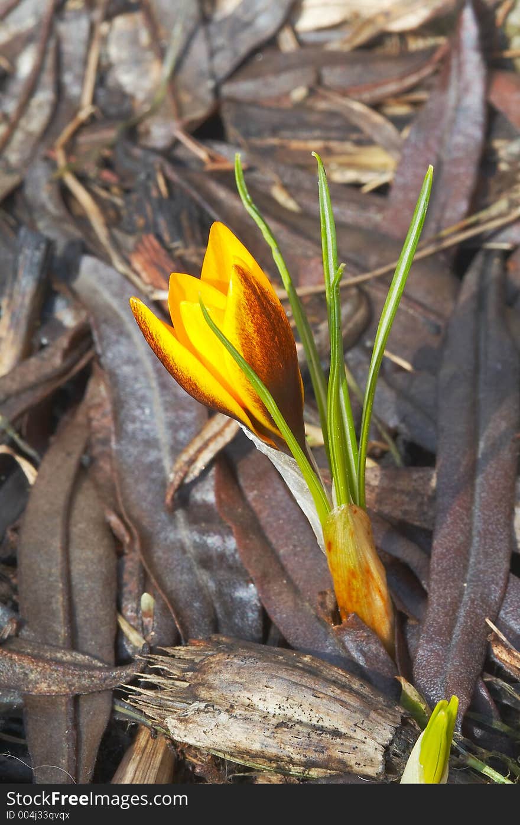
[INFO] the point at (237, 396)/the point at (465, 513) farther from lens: point at (465, 513)
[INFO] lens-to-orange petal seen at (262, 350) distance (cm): 16.0
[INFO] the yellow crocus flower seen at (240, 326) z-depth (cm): 15.7
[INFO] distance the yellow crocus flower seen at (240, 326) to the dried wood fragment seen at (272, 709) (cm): 5.9
